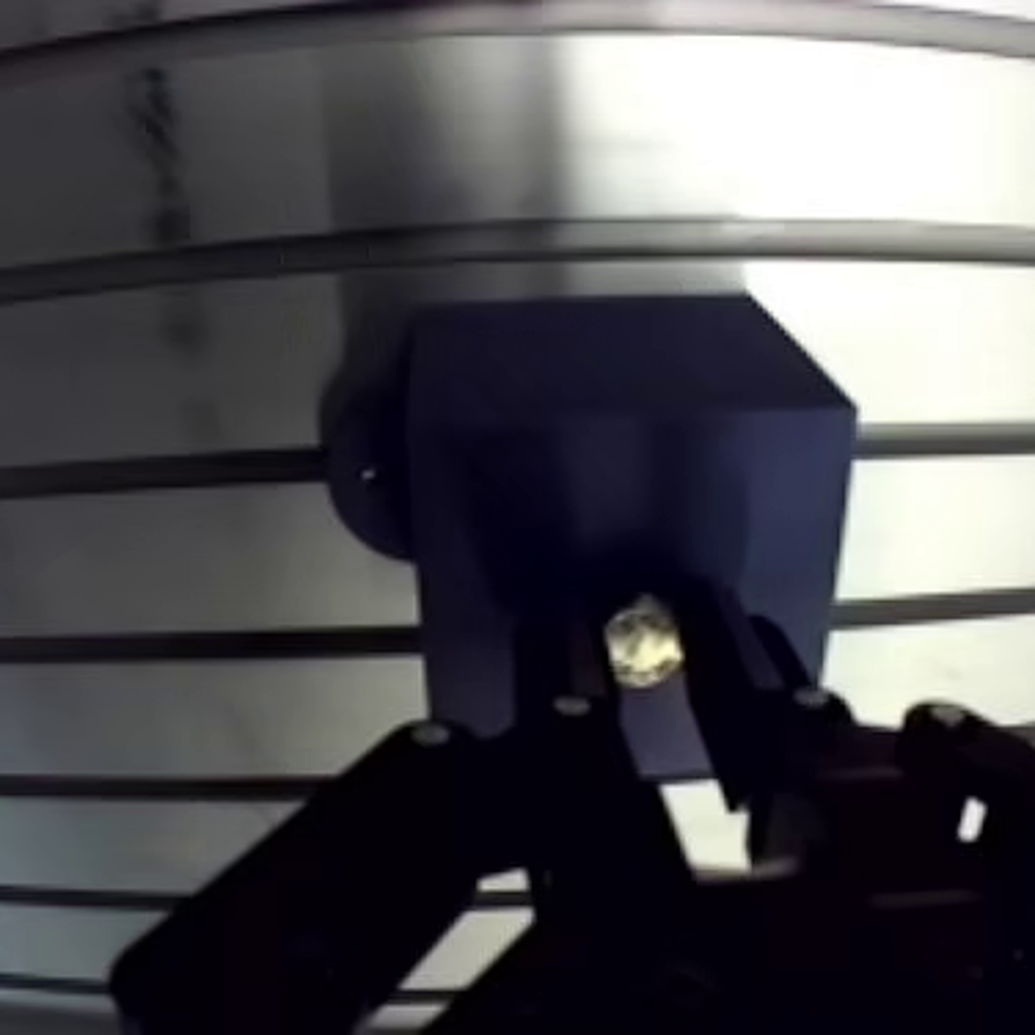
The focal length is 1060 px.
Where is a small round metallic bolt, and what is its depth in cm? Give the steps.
Position in the image: (642, 626)
Edge pixels: (633, 601), (654, 686)
Size in pixels = sqrt((654 - 633)^2 + (686 - 601)^2) = 88 px
True size: about 1.5 cm
Distance from the camera = focal length * true size / size in pixels = 1060 * 1.5 / 88 = 18.1 cm
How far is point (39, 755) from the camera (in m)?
0.288
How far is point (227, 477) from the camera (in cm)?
25.1
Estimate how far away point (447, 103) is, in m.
0.206
